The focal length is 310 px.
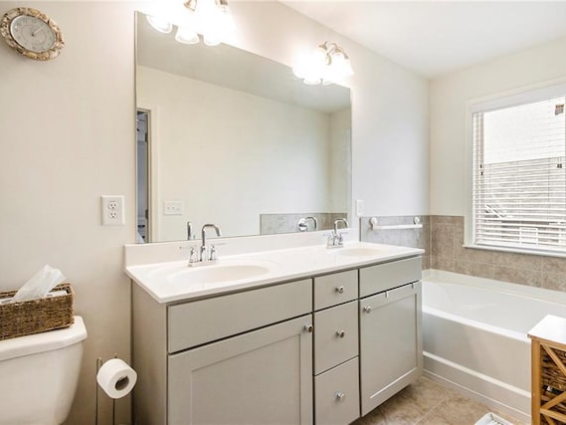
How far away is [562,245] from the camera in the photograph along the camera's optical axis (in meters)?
2.21

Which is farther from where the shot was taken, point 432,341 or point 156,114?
point 432,341

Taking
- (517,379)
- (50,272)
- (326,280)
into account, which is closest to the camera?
(50,272)

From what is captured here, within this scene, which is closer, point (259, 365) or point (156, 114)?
point (259, 365)

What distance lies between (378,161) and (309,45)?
3.32 ft

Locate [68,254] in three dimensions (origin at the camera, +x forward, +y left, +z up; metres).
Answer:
(1.27, 0.86, -0.17)

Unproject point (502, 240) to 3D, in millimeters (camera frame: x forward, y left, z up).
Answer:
(2529, -1843, -233)

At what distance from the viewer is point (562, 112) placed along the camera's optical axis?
86.4 inches

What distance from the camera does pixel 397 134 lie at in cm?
263

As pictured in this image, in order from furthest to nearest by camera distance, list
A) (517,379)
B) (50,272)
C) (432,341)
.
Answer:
(432,341), (517,379), (50,272)

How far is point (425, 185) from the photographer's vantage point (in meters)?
2.91

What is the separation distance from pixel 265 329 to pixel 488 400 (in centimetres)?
153

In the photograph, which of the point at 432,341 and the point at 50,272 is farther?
the point at 432,341

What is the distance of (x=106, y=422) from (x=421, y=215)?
270 cm

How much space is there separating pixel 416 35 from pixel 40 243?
2.54m

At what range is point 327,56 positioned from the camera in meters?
2.03

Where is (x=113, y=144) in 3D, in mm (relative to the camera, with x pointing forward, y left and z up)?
(1364, 729, 292)

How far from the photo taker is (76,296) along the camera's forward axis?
128 centimetres

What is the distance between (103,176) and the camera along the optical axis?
134 cm

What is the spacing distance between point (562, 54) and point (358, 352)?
2554 mm

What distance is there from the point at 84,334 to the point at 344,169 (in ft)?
5.85

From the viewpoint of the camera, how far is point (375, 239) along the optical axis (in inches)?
96.2

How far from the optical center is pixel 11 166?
46.2 inches
